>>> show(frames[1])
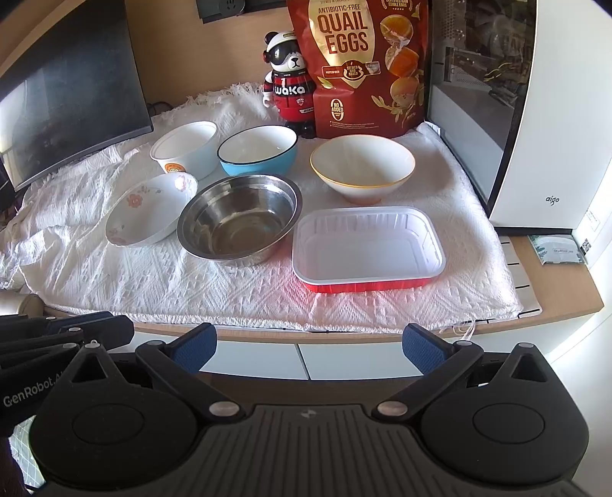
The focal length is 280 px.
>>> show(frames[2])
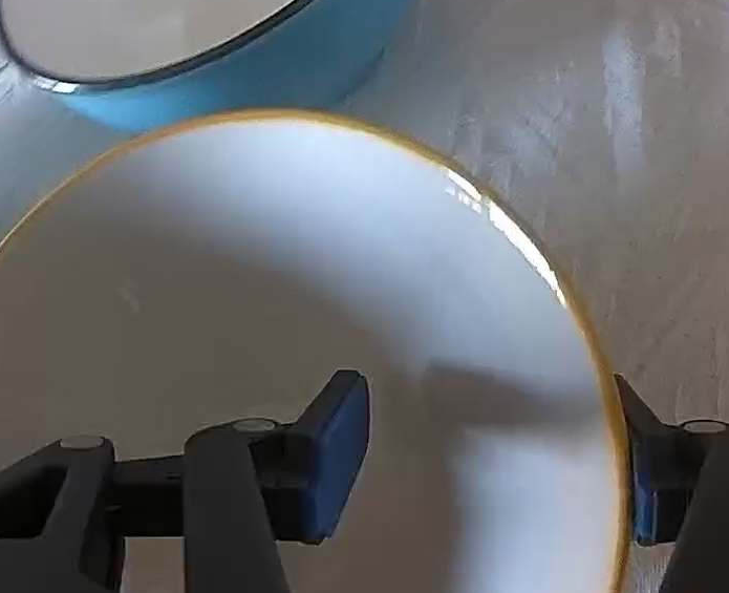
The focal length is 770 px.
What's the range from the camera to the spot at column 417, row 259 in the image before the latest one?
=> approximately 0.342 meters
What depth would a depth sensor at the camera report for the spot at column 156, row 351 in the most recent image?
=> approximately 0.164 meters
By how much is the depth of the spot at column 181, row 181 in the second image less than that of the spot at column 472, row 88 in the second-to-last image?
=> 0.189 meters
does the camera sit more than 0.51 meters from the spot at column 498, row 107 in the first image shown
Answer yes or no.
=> no
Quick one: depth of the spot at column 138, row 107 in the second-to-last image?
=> approximately 0.508 meters
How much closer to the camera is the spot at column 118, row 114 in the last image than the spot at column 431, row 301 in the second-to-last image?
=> 0.117 meters
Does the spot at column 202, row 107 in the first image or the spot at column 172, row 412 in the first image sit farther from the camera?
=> the spot at column 202, row 107 in the first image
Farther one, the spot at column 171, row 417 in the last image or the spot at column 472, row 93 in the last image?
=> the spot at column 472, row 93 in the last image
